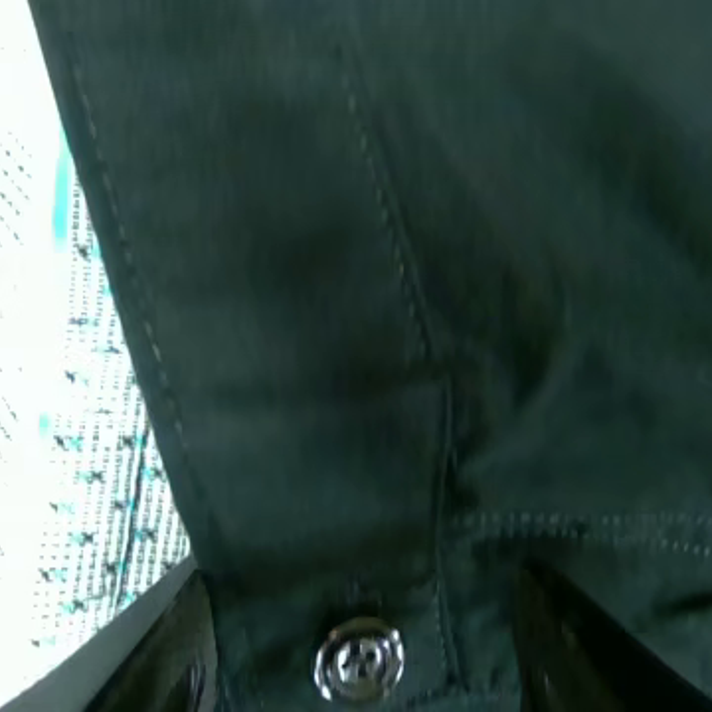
Input: Can you see if the black fabric at column 554, row 254 is left of the fingertips?
A. Yes
B. No
Output: B.
Input: How far the fingers are from the metal button?
A. 3.3 inches
B. 0.8 inches
C. 0.4 inches
D. 1.6 inches
Output: B.
Input: How much reach is still needed along the approach axis to get level with the black fabric at column 554, row 254?
A. 1.0 inches
B. 2.2 inches
C. 0.7 inches
D. 1.5 inches
Output: D.
